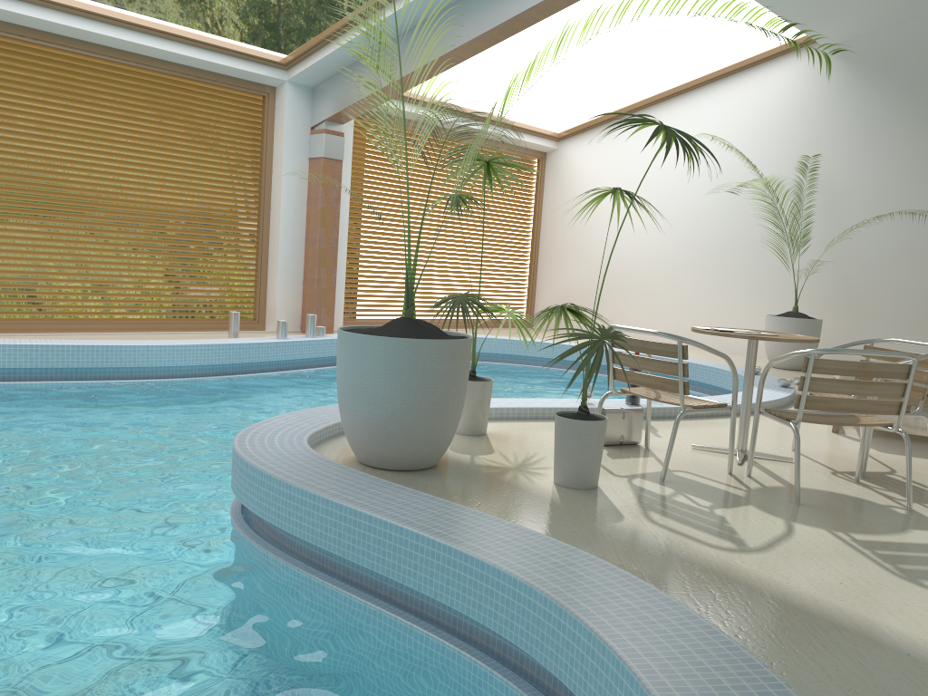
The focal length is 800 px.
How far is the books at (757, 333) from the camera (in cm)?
455.2
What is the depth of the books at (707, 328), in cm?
470.5
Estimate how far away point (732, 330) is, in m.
4.622
